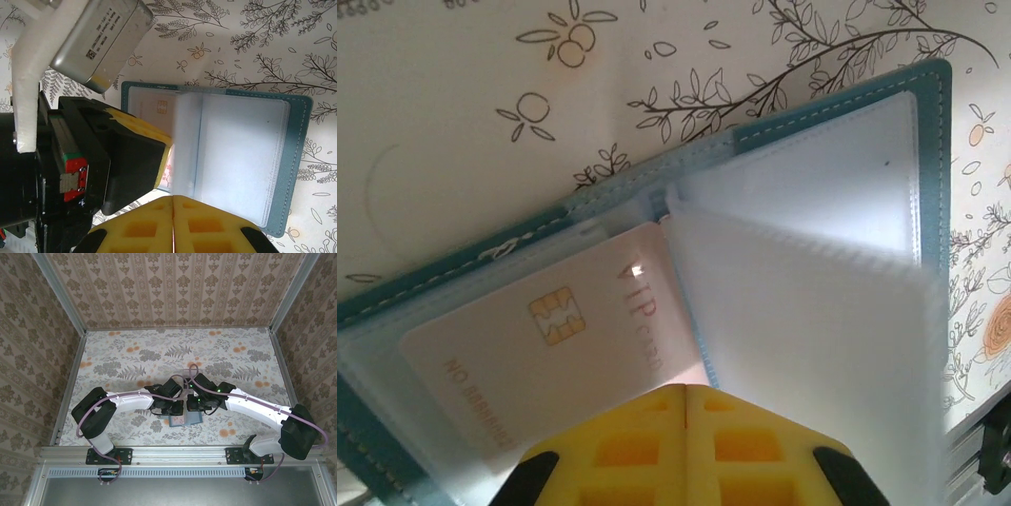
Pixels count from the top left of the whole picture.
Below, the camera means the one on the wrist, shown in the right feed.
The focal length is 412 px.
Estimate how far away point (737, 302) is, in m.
0.093
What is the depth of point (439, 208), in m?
0.076
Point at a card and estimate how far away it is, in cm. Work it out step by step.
Position in the image: (549, 338)
Opposite edges: (441, 405), (681, 300)
Size in pixels = √((681 - 441)² + (405 - 300)²) = 262 px
True size ≈ 5.6 cm
Depth = focal length · true size / size in pixels = 412 · 5.6 / 262 = 8.8 cm
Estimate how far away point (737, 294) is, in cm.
9.2
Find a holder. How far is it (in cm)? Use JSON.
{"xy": [843, 97], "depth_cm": 11.4}
